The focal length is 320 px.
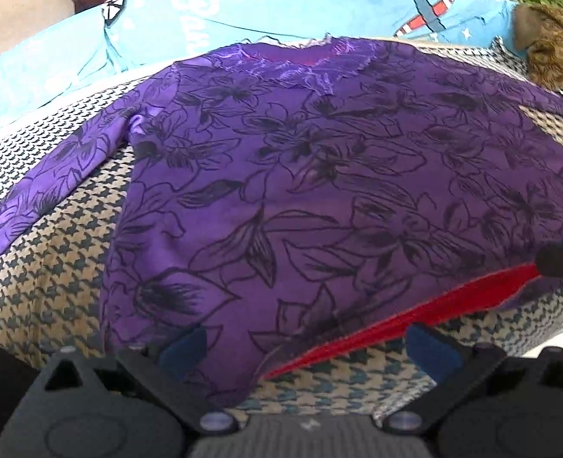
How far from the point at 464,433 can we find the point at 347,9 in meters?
0.67

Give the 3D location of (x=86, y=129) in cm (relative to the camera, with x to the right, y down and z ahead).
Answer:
(-26.2, -13.5, 35.4)

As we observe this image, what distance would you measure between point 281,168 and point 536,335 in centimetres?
26.9

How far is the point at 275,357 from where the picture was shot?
0.17m

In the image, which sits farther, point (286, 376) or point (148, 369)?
point (286, 376)

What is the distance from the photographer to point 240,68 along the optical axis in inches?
17.15

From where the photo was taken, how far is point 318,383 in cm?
16.7

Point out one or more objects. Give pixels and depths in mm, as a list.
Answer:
- houndstooth cover [49, 265]: 216 mm
- blue printed sheet [260, 12]: 493 mm

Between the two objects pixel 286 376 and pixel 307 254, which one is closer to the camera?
pixel 286 376

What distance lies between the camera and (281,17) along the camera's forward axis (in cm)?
50.5

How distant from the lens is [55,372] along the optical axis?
68 mm

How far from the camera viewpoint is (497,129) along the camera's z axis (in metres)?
0.29

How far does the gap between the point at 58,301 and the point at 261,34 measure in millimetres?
539

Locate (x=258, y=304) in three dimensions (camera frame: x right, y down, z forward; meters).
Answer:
(-0.014, 0.043, 0.182)

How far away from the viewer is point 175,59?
50.6cm

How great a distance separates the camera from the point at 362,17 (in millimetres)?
521

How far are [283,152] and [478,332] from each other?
0.21 m
